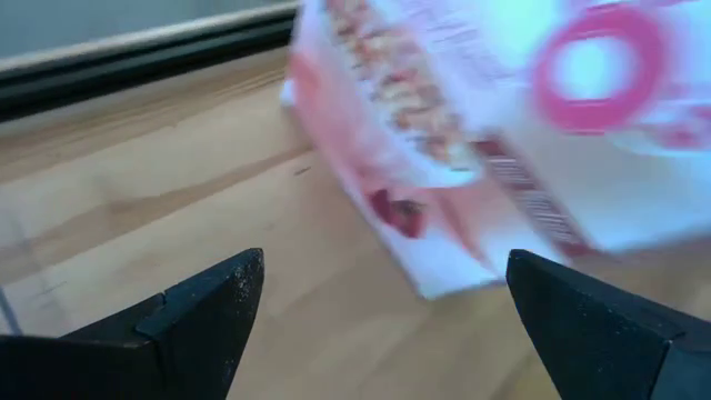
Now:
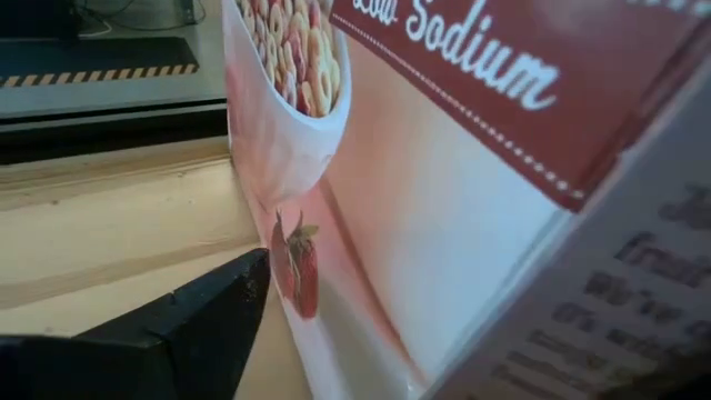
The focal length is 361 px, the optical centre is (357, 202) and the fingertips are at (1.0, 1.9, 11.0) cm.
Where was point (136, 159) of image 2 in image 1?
[214, 79]
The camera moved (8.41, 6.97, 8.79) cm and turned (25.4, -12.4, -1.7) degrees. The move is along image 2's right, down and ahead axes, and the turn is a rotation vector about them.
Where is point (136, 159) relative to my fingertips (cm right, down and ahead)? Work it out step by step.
In image 1: (214, 79)
Lens distortion: small
Without the rotation = (214, 79) rotated by (-25.4, 12.4, 1.7) degrees = (305, 244)
Parallax in x = 305 − 136 = 169 px
Pixels from centre = 305 − 357 = -52 px
Depth = (focal length × move right − pixels from centre × move ahead) ÷ parallax = (361 × 8.41 − (-52) × 8.79) ÷ 169 = (3036.01 − (-457.08)) ÷ 169 = 3493.09 ÷ 169 = 20.7 cm
Right of the camera ≈ -12.9 cm
Down from the camera ≈ -2.5 cm
From the fingertips = (right, down, depth) − fingertips = (-12.9, -2.5, 20.7) − (1.0, 1.9, 11.0) = (-13.9, -4.4, 9.7) cm
Would closing now pinch that exact spot? no
